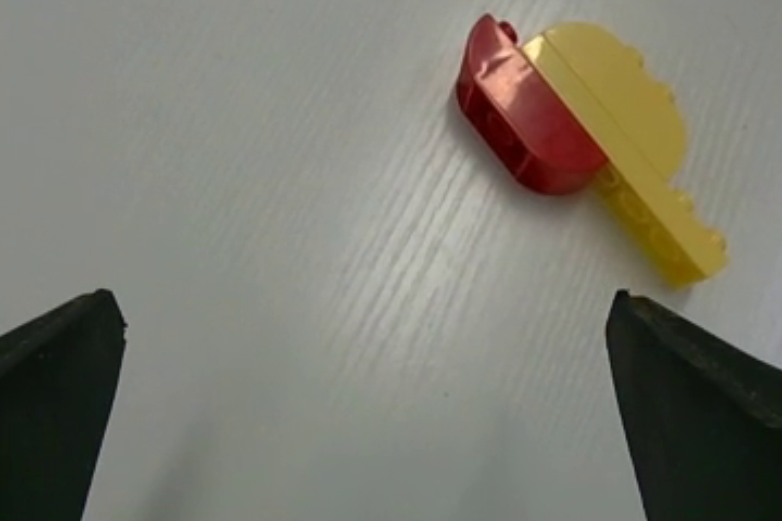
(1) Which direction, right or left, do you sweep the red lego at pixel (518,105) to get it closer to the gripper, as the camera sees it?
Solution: left
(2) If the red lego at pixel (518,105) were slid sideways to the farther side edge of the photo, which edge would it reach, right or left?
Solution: left
